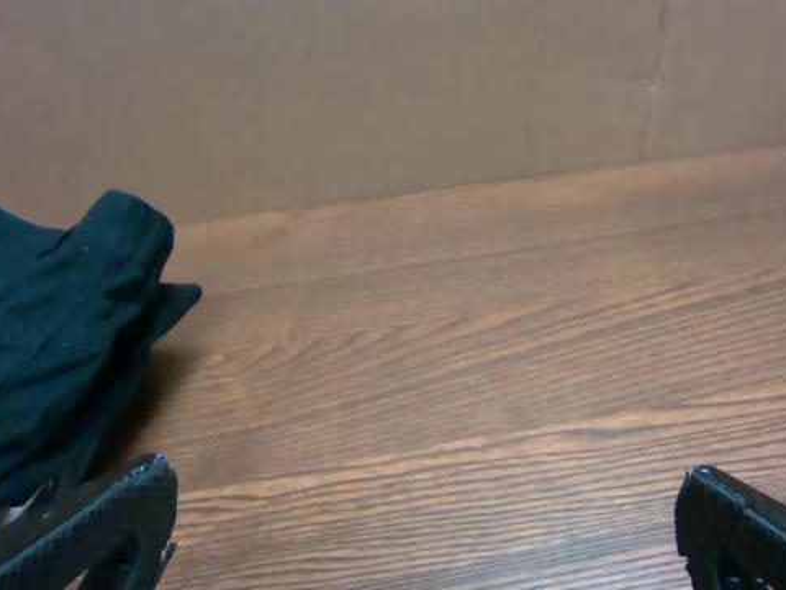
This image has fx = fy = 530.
Q: On which side, left or right, of the fingers is the cloth @ [41, 305]?
A: left
Q: Checking: how far is the cloth @ [41, 305] from my camera right now?
A: 26.0 cm
